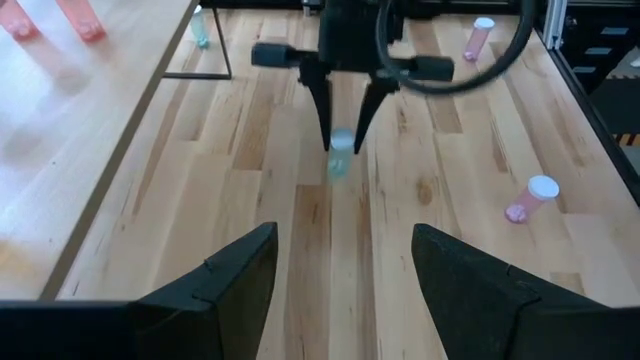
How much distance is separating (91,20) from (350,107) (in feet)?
1.009

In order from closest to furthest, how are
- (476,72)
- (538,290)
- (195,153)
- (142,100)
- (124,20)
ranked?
(538,290) → (142,100) → (124,20) → (195,153) → (476,72)

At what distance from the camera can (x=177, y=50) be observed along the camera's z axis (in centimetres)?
53.7

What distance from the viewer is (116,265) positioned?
33.2 cm

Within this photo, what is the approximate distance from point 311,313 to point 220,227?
0.136m

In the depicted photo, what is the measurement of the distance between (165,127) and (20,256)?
288mm

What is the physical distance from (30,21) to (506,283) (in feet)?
1.421

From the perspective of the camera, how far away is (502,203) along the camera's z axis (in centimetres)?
37.8

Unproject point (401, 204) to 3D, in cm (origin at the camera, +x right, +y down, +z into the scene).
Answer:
(9.2, 2.5, 37.6)

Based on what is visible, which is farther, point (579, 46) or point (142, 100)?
point (579, 46)

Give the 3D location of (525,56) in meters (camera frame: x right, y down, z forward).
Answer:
(0.337, -0.210, 0.533)

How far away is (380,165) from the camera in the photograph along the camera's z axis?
1.333 ft

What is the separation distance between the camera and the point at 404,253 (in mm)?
343

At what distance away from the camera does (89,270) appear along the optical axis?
12.95 inches

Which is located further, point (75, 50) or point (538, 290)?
point (75, 50)

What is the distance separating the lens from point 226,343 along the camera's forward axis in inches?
2.41

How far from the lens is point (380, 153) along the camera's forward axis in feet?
1.370

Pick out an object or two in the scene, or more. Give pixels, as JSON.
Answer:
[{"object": "pale green bottle", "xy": [340, 155]}]
